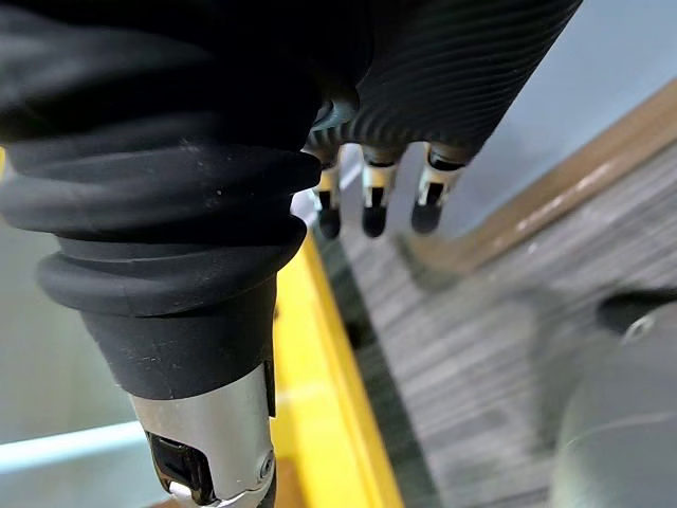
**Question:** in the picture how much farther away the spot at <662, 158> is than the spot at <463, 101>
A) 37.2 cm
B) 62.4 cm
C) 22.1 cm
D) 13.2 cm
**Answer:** A) 37.2 cm

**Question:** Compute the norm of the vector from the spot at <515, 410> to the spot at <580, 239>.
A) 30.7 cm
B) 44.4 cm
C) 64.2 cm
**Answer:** A) 30.7 cm

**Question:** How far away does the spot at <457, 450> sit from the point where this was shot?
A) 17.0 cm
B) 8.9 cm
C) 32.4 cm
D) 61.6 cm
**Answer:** D) 61.6 cm

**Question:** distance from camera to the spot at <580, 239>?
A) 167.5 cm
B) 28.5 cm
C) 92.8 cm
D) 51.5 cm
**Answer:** D) 51.5 cm

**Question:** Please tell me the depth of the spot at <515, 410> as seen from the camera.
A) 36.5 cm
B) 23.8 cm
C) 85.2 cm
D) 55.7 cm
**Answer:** D) 55.7 cm

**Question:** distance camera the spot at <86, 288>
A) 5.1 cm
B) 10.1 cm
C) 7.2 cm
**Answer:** A) 5.1 cm

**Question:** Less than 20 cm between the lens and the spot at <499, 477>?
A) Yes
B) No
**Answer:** B) No

